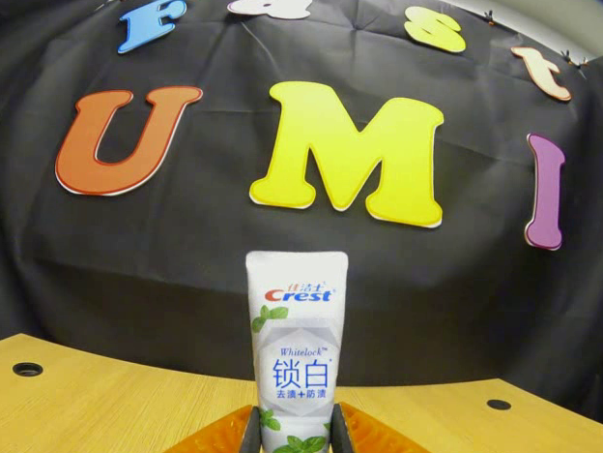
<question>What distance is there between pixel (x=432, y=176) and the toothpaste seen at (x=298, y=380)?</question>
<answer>0.526 m</answer>
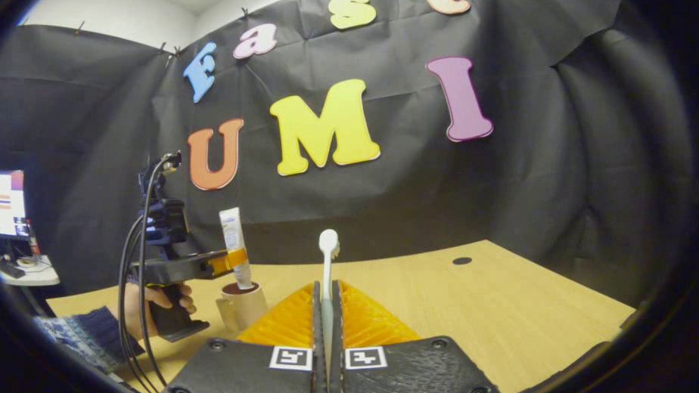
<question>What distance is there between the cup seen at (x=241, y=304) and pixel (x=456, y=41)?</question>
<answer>1.049 m</answer>
